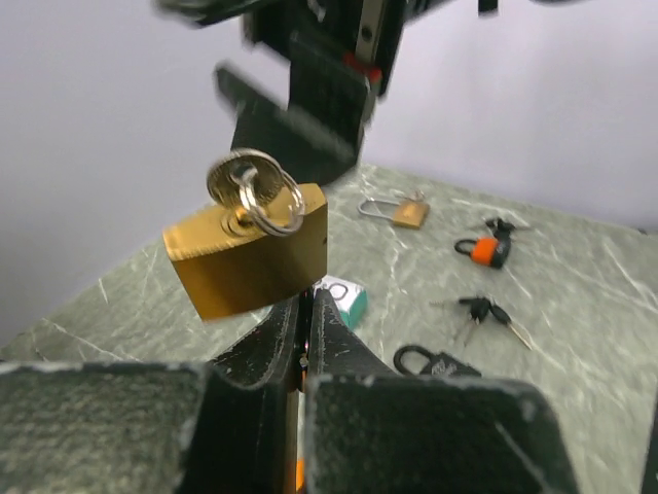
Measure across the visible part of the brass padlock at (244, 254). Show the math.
Physical span ~ 3.7 cm
Edges: (177, 271), (326, 234)
Span in the image = sqrt((326 - 177)**2 + (271 - 234)**2) = 154 px
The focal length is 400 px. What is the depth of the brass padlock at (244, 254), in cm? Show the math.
Depth = focal length * physical span / span in the image = 400 * 3.7 / 154 = 9.6 cm
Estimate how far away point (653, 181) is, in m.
0.553
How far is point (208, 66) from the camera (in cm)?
67.1
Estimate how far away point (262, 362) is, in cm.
8.0
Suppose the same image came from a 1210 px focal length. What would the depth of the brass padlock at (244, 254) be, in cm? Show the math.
Depth = focal length * physical span / span in the image = 1210 * 3.7 / 154 = 29.1 cm
